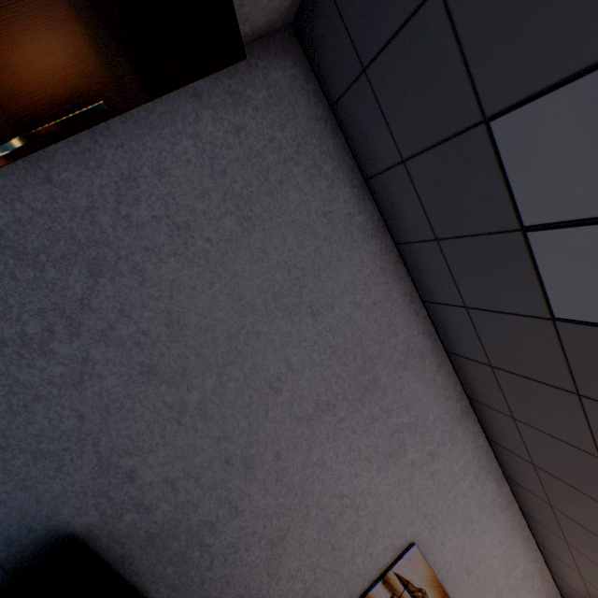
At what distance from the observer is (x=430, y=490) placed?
2.55 meters

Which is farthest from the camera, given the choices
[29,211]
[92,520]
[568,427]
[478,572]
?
[478,572]

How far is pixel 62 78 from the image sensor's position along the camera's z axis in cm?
108

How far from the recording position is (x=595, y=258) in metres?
1.17

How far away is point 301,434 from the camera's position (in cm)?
208

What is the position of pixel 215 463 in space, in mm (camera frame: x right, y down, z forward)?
(-531, 1047, 1897)

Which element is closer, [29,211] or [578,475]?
[29,211]

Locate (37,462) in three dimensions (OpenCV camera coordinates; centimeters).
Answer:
(-137, 86, 157)

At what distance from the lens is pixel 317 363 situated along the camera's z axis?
2.07m

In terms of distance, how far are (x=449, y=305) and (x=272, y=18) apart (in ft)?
6.62

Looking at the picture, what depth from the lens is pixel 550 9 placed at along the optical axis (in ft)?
2.93

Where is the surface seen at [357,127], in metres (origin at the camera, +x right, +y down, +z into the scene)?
(0.36, -1.05, 1.83)

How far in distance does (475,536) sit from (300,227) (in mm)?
3275

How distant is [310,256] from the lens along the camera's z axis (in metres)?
1.98

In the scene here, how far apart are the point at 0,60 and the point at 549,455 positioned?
352 cm

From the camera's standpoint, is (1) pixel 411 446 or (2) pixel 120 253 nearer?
(2) pixel 120 253

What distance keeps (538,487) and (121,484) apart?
10.3 ft

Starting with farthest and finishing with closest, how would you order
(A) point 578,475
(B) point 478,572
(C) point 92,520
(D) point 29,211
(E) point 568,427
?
(B) point 478,572
(A) point 578,475
(E) point 568,427
(C) point 92,520
(D) point 29,211

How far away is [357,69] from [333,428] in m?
2.23

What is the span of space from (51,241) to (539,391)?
287 cm

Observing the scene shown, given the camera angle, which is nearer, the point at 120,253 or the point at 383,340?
the point at 120,253

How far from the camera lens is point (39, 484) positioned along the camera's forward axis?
1587 millimetres

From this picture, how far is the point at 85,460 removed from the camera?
5.41 ft
